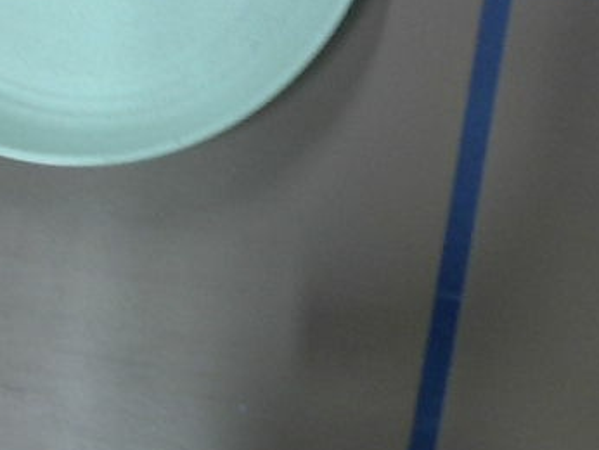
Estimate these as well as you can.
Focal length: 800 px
1. Guess how far the spot at pixel column 321, row 111 is from the lens. Give it in cm.
around 28.4 cm
2. Along the viewing direction, how far away is the spot at pixel column 122, row 172? Give it in cm.
around 28.6 cm
3. what depth is the spot at pixel column 222, row 284 at
Give it in cm.
around 28.6 cm
4. What's the distance from my viewpoint to the spot at pixel column 355, row 7? Give it in cm.
around 28.2 cm
5. Estimate how far from the lens the spot at pixel column 270, row 369 is. Give it in cm.
around 28.7 cm
6. Find the distance between the spot at pixel column 253, row 35 and the camera. Give it in cm.
around 27.4 cm
7. I need the actual distance from the spot at pixel column 122, row 172 to the spot at pixel column 222, row 284, not the on-screen one. Give it in cm.
around 5.3 cm
8. Taking 70 cm as the threshold, is the spot at pixel column 168, row 308 beyond it from the camera? Write 1 for yes and 0 for no.
0
